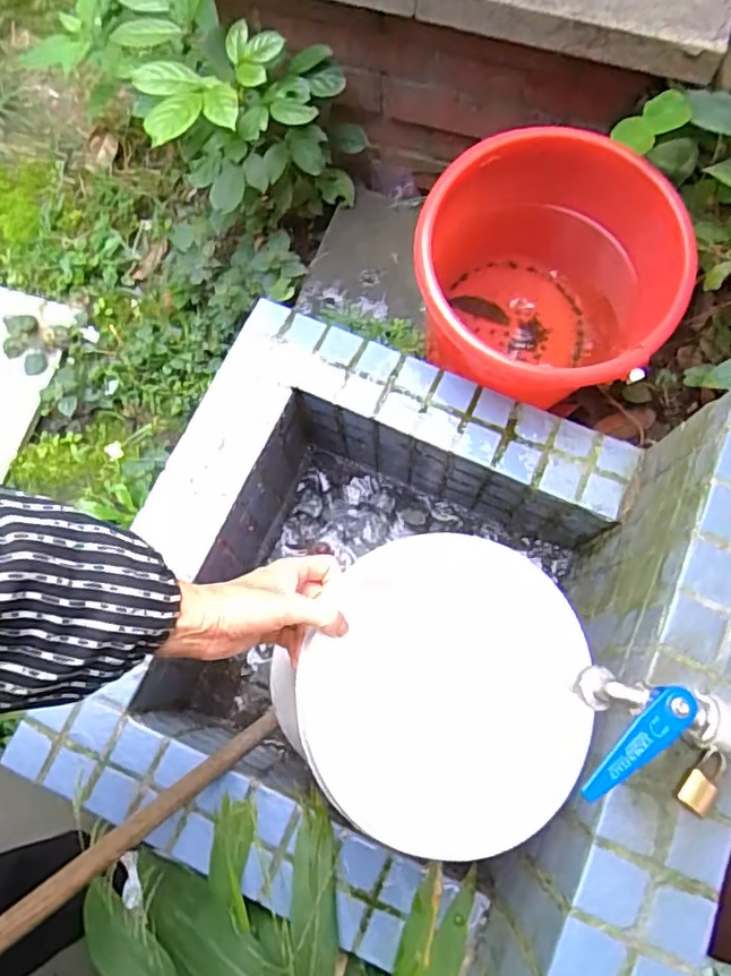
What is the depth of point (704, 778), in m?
0.462
